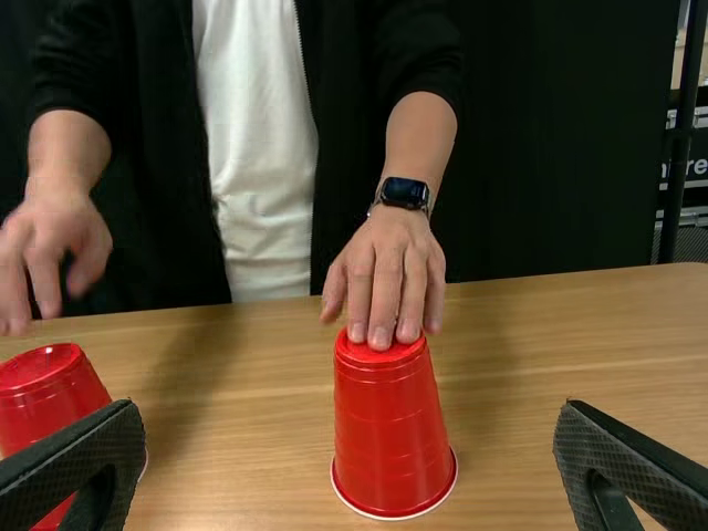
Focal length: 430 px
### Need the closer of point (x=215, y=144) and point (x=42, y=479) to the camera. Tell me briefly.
Point (x=42, y=479), I think.

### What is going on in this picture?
Seen between two dark gripper fingers, a person in a black jacket and white shirt stands behind a wooden table with one hand on an upturned red cup and another red cup off to the left.

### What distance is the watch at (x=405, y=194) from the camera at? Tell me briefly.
I'd say 377 millimetres.

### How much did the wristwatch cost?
I can't tell what the watch cost from the photo.

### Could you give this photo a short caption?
A person rests a hand on an upside-down red cup at a wooden table.

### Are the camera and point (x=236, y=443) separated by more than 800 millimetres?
nope

